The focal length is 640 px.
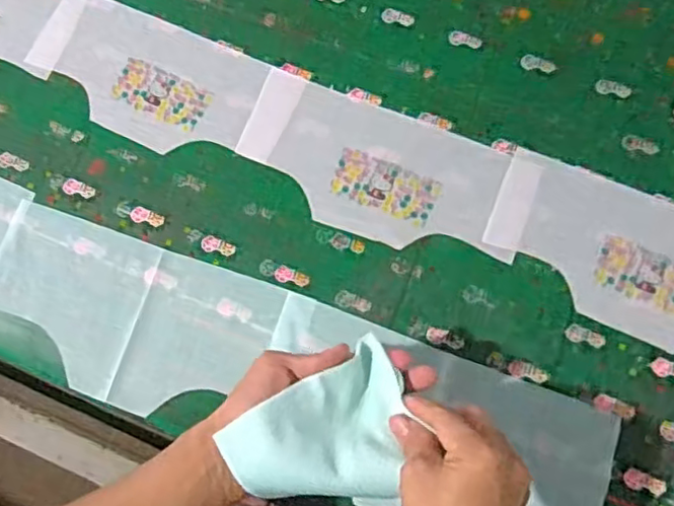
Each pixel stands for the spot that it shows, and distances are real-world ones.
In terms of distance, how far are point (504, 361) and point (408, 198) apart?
0.567ft

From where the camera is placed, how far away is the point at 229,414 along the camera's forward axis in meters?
0.466

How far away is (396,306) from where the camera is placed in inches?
24.33

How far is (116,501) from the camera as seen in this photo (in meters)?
0.412

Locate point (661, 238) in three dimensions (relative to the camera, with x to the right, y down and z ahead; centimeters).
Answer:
(29.6, -1.5, 66.8)

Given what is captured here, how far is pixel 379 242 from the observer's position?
0.630 m

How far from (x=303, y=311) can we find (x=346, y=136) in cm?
18.3

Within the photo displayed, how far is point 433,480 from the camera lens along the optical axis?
16.73 inches

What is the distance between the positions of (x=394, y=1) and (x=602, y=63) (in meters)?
0.217

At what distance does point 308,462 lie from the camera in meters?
0.460

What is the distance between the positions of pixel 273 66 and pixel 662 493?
52.3 centimetres

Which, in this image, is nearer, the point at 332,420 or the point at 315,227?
the point at 332,420

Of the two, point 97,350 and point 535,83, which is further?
point 535,83

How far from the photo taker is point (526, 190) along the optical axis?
655mm

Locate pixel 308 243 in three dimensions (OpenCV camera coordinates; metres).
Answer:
(-0.031, -0.009, 0.623)

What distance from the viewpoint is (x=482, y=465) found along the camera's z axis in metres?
0.420

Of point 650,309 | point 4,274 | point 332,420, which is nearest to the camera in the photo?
point 332,420

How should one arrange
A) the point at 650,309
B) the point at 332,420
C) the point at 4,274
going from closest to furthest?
the point at 332,420 → the point at 4,274 → the point at 650,309

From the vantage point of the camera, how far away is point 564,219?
2.150ft

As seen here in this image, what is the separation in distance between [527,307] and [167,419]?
349mm

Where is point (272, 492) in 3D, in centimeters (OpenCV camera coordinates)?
(-4.8, 16.8, 45.3)

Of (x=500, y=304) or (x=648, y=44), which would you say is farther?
(x=648, y=44)

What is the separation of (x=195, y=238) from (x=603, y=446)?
40.7cm
